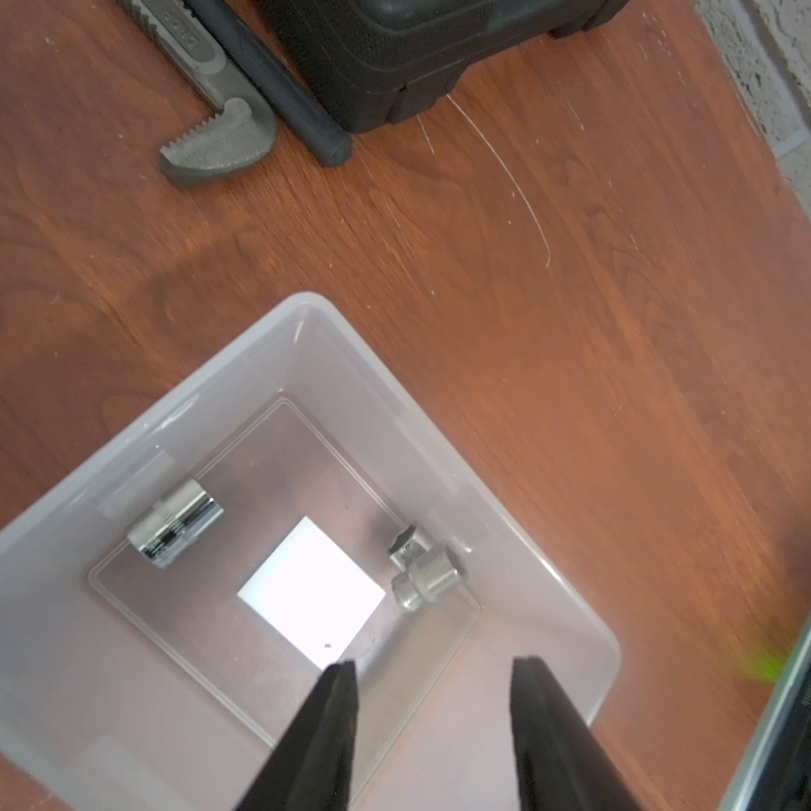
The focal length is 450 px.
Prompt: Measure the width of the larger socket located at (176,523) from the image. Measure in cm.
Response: About 1.6 cm

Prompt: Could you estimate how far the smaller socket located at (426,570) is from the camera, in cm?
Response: About 18.5 cm

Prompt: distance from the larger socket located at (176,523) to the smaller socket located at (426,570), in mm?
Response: About 93 mm

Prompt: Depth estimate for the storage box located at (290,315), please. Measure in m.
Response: About 0.123 m

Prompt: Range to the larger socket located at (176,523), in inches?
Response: About 6.0 in

